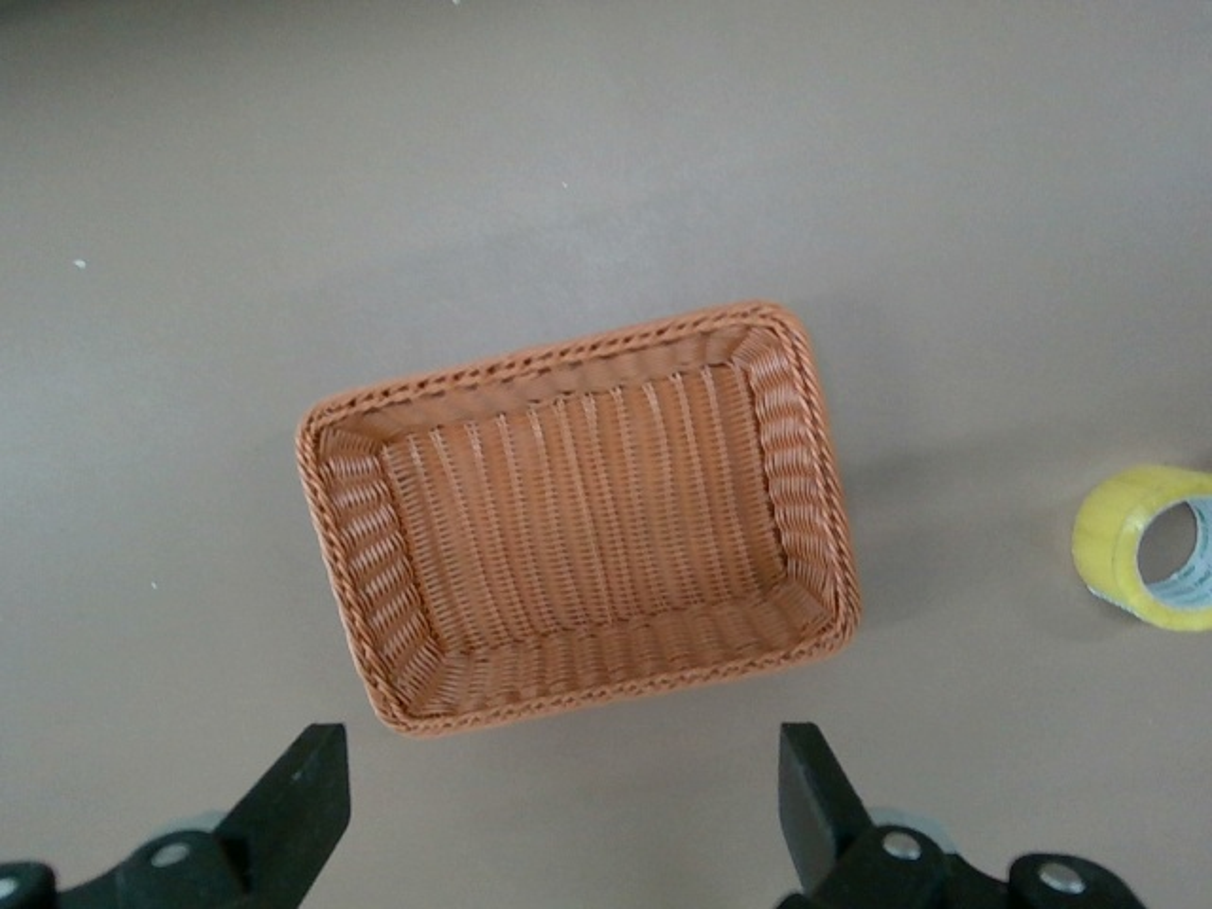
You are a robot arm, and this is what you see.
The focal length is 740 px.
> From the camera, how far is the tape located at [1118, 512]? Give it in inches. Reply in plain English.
Along the camera's viewing axis, the tape located at [1118, 512] is 19.9in out.
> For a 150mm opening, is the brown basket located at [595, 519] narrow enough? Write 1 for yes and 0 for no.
0
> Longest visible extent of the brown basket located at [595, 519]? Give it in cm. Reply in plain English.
Measured along its longest side, the brown basket located at [595, 519] is about 33.9cm.
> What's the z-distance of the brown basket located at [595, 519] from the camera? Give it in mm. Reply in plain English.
Looking through the camera, the brown basket located at [595, 519] is about 541mm away.
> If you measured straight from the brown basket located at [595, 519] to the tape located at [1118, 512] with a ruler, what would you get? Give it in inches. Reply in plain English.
Measured in 3D, the distance from the brown basket located at [595, 519] to the tape located at [1118, 512] is 14.4in.
